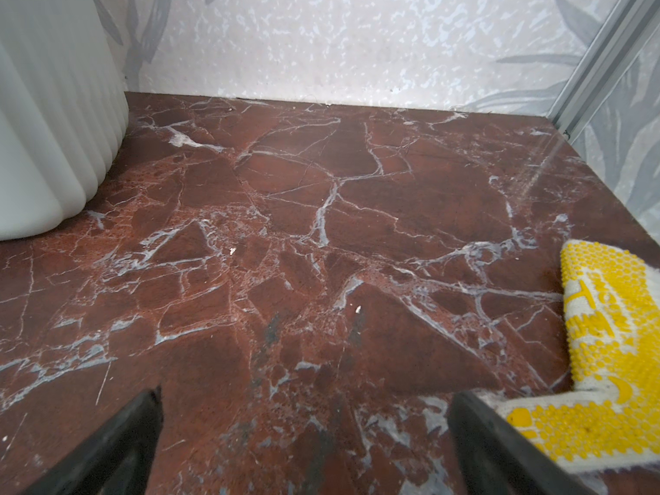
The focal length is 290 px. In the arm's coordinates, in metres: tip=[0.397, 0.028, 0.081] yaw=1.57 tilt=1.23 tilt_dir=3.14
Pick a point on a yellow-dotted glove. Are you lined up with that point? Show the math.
Yellow-dotted glove: pixel (644, 409)
Going straight down, the gripper lands at: (296, 452)
Error right in the image ~ 0.174 m
Error up in the image ~ 0.013 m
Image right, in the arm's axes = (cos(yaw), sin(yaw)) = (cos(1.57), sin(1.57)) = (0.001, 1.000)
Image up, in the arm's axes = (-sin(yaw), cos(yaw)) = (-1.000, 0.001)
Move = error right * image right + error up * image up = 0.174 * (0.001, 1.000) + 0.013 * (-1.000, 0.001) = (-0.013, 0.174) m
New position = tip + move = (0.397, 0.028) + (-0.013, 0.174) = (0.384, 0.202) m
Distance to move = sqrt((-0.013)**2 + 0.174**2) = 0.174 m
Lined up (within 0.02 m)? 0.174 >= 0.02, so no
